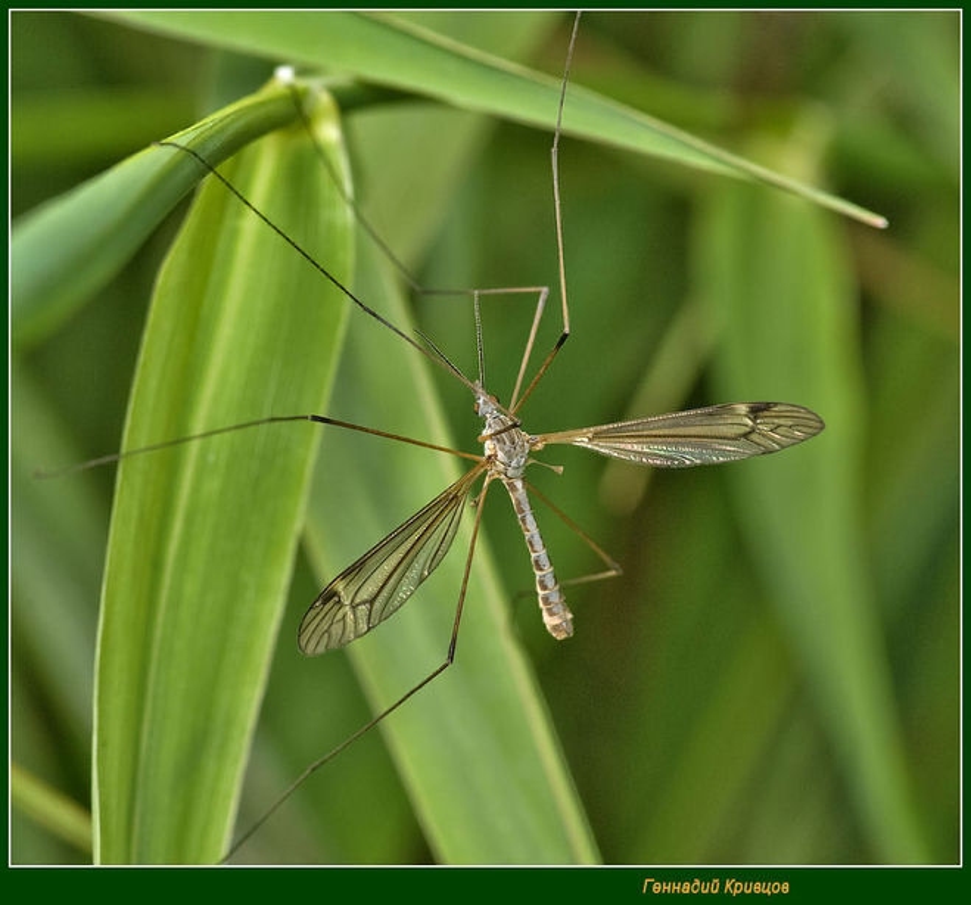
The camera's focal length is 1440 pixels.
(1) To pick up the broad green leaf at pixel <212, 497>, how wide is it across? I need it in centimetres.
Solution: Around 1.2 cm across.
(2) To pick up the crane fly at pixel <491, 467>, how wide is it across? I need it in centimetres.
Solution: Around 4.4 cm across.
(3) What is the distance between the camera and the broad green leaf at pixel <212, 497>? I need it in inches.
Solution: The broad green leaf at pixel <212, 497> sits about 3.7 in away.
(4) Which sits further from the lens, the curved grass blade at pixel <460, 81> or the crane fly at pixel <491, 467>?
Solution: The crane fly.
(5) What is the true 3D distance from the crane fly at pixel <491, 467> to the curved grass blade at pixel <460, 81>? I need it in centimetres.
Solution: Approximately 3.4 cm.
